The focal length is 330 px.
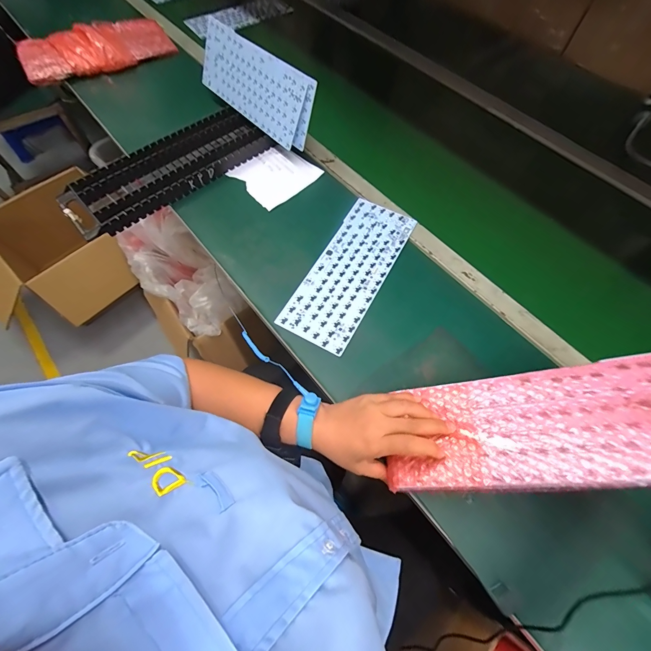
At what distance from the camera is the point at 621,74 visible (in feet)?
2.735

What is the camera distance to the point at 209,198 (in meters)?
0.624

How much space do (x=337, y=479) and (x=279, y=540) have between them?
27.73 inches

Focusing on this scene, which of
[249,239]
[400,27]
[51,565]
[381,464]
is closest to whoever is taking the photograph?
[51,565]

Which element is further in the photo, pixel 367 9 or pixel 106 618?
pixel 367 9

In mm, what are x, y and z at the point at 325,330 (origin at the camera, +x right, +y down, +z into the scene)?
(0, 8, 516)

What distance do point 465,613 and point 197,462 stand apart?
61.8 centimetres

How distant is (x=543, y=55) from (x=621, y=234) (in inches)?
24.22

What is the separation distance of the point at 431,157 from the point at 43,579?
152.4 cm

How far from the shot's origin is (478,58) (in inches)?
41.80

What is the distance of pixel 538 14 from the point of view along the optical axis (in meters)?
0.901

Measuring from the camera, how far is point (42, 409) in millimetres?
214

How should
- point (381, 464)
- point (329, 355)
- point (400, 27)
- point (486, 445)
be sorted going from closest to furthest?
point (486, 445), point (381, 464), point (329, 355), point (400, 27)

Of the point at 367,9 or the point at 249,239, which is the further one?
the point at 367,9

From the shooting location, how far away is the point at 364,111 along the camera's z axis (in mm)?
1223

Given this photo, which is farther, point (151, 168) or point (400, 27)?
point (400, 27)

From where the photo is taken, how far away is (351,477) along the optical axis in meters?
1.037

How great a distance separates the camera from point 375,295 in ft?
1.799

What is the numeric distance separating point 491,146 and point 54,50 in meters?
1.347

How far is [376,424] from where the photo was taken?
384 mm

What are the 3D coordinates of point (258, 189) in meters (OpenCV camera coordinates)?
(-0.134, -0.272, 0.654)

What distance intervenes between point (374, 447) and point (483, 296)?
331mm

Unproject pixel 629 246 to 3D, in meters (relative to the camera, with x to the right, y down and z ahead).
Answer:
(1.005, -0.260, 1.085)
